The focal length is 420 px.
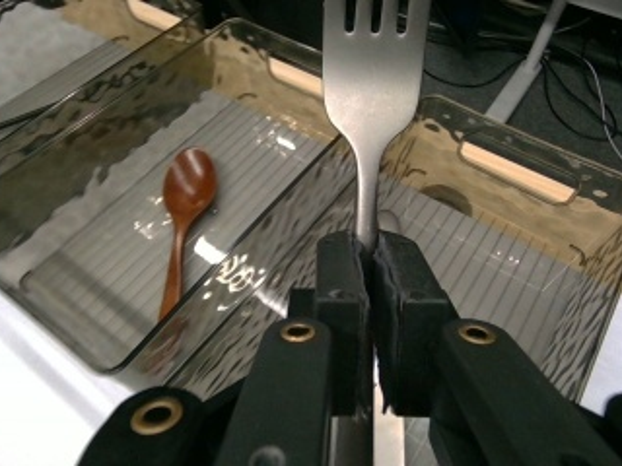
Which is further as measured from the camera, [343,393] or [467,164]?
[467,164]

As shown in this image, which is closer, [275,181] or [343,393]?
[343,393]

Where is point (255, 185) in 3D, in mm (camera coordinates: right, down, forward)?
(-45, -39, 348)

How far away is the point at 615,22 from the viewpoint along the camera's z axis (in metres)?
1.551

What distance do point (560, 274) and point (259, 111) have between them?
28.7 centimetres

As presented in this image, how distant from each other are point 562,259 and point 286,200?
0.680 feet

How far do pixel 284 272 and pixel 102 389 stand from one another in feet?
0.443

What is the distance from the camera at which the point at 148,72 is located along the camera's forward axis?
0.345m

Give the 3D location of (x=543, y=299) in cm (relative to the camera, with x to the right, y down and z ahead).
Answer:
(16.0, 4.6, 28.7)

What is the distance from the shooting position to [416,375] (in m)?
0.075

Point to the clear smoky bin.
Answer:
(539, 195)

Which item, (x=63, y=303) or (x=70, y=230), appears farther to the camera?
(x=70, y=230)

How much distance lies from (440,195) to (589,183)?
0.346 feet

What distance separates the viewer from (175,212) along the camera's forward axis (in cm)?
32.1

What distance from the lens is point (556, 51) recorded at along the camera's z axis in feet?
5.317

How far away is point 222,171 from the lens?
14.10 inches

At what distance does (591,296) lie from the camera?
243mm

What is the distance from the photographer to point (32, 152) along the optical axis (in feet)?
0.968
